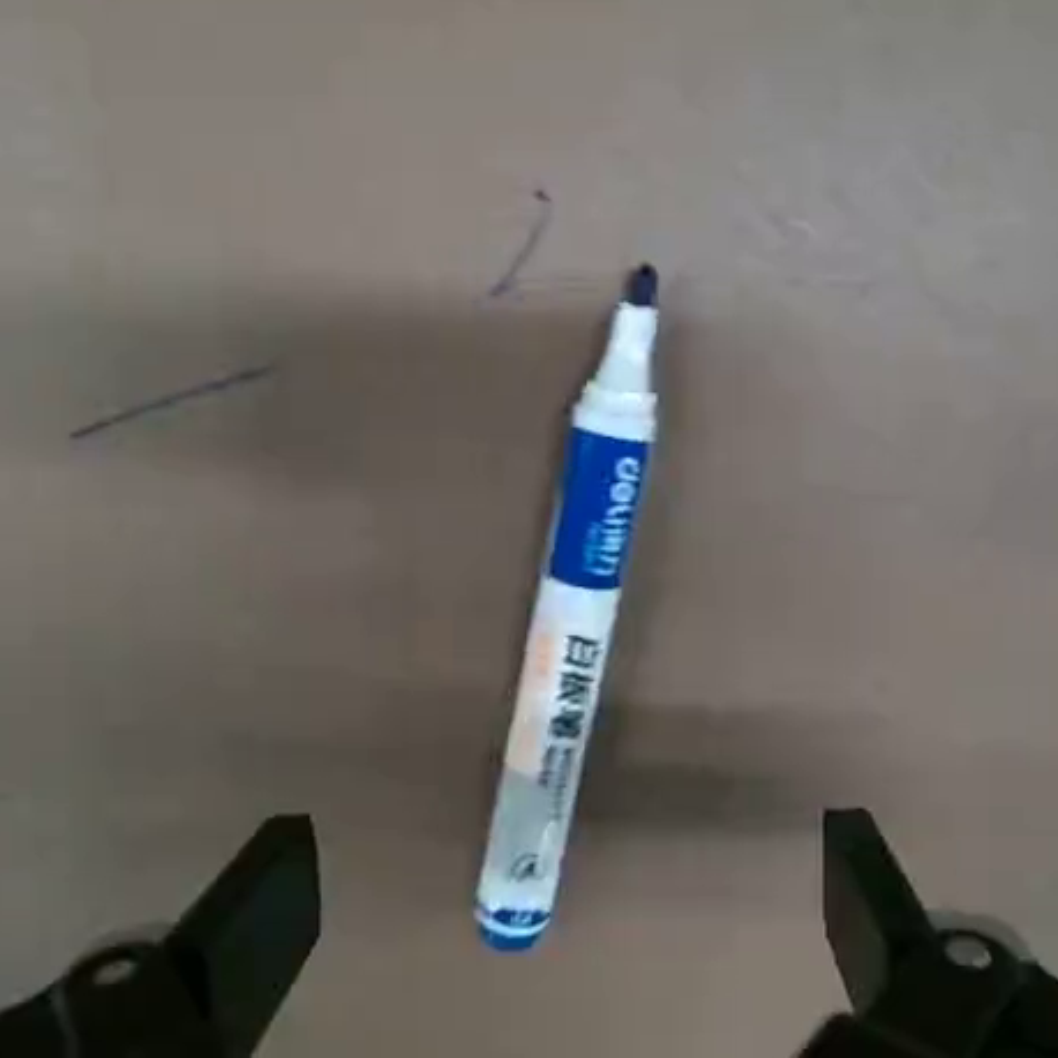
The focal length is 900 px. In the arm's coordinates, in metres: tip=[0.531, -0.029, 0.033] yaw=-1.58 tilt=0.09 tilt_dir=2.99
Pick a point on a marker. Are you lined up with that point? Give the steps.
Marker: pixel (567, 620)
Spot straight below the gripper: (583, 770)
Offset right in the image ≈ -0.002 m
Offset up in the image ≈ 0.032 m
Image right, in the arm's axes = (cos(yaw), sin(yaw)) = (cos(-1.58), sin(-1.58)) = (-0.009, -1.000)
Image up, in the arm's axes = (-sin(yaw), cos(yaw)) = (1.000, -0.009)
Move = offset right * image right + offset up * image up = -0.002 * (-0.009, -1.000) + 0.032 * (1.000, -0.009) = (0.032, 0.002) m
New position = tip + move = (0.531, -0.029) + (0.032, 0.002) = (0.563, -0.027) m
Length of the move = sqrt(0.032^2 + 0.002^2) = 0.032 m
Lined up (within 0.02 m)? 0.032 >= 0.02, so no
